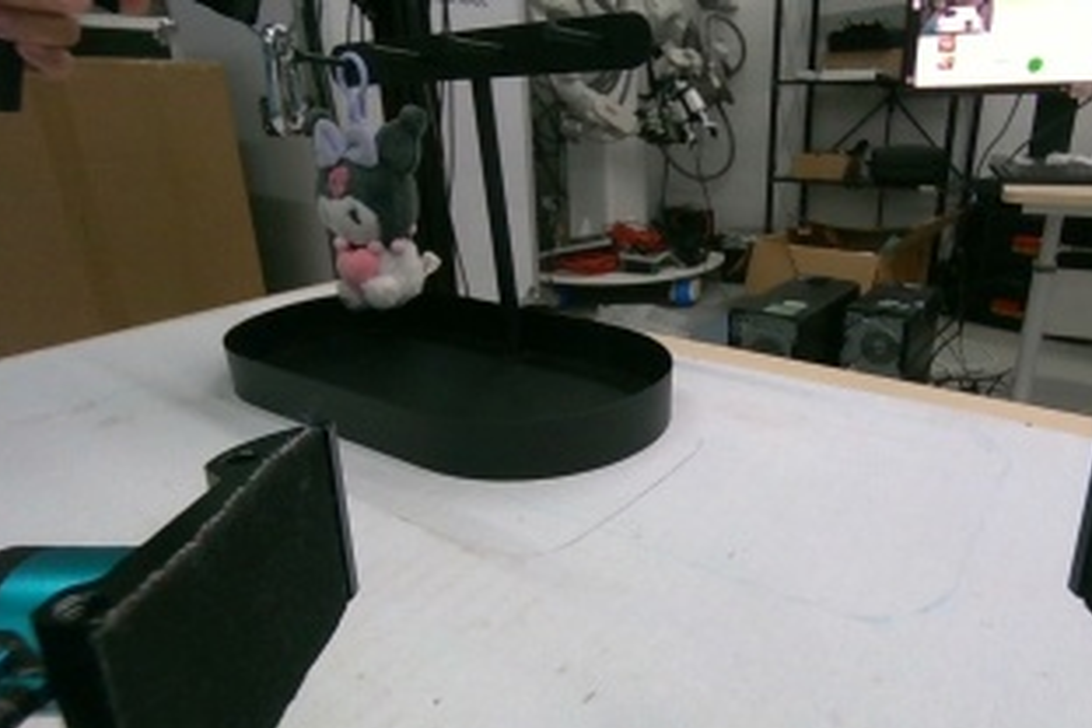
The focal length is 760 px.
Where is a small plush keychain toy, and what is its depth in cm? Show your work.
Position in the image: (365, 159)
Edges: (320, 185), (414, 178)
Apparent span = sqrt((414 - 320)^2 + (185 - 178)^2) = 94 px
Real span ≈ 5.9 cm
Distance from the camera = focal length * real span / apparent span = 760 * 5.9 / 94 = 47.7 cm
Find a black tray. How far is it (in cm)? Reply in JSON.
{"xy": [554, 393], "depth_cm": 44.0}
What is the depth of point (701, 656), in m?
0.24
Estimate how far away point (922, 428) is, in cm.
38.8
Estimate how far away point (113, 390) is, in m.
0.46
